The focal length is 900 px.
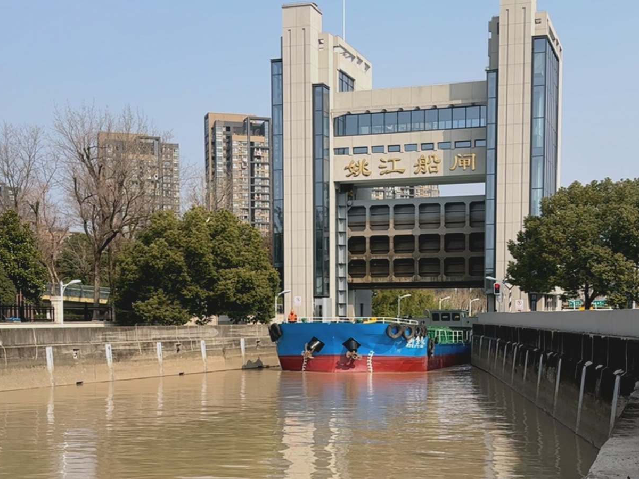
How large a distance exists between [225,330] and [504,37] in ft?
99.4

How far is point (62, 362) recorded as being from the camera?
31.5 meters

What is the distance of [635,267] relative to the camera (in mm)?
44749

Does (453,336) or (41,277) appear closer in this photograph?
(41,277)

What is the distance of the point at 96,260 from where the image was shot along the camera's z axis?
180ft

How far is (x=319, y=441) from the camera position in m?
19.6

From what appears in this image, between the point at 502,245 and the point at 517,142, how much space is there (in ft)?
23.2

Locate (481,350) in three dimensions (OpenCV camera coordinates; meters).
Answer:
(8.93, 6.14, 49.47)

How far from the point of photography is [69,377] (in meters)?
31.8

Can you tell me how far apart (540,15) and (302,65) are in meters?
17.3

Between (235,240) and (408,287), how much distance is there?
22.8 metres

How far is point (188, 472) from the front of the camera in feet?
51.4

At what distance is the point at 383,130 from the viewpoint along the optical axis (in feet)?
216

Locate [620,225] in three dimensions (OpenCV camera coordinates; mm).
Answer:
(14983, -702, 44476)

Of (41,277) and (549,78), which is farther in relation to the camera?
(549,78)

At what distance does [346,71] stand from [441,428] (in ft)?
170

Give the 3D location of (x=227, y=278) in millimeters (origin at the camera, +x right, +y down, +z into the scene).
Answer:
(-5179, 2194, 50336)

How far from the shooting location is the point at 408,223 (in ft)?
225

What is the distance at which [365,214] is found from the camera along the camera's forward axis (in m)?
69.3

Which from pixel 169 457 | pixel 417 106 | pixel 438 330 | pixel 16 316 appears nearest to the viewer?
pixel 169 457

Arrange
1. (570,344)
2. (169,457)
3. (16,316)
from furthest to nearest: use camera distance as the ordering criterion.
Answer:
(16,316) → (570,344) → (169,457)

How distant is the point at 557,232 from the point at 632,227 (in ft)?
14.7
